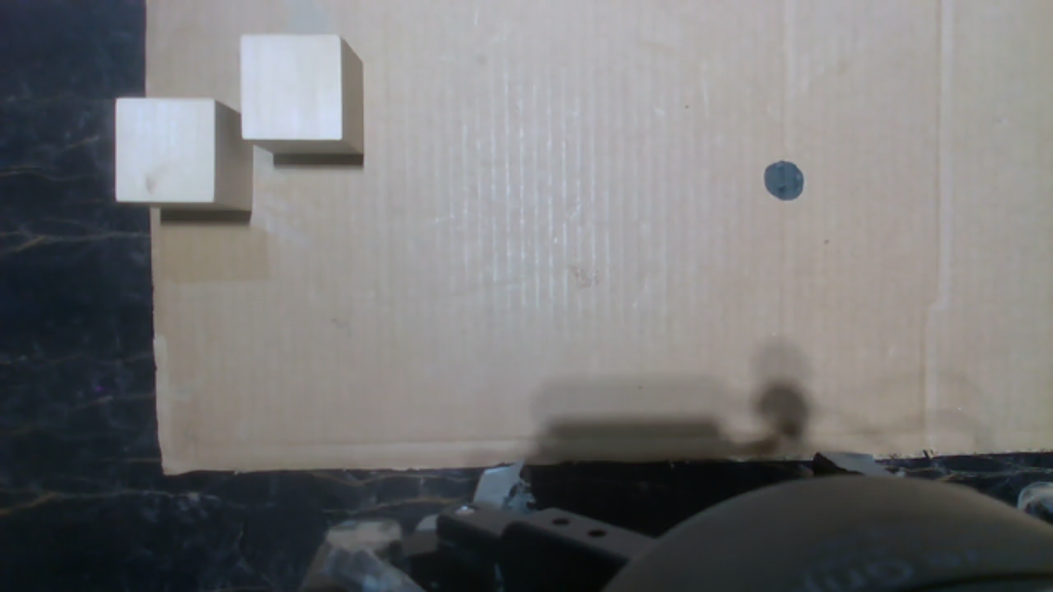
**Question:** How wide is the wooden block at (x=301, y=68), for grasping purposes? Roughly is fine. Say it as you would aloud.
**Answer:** Six centimetres.

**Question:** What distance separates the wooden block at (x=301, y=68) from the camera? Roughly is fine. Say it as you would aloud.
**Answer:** Thirty-six centimetres.

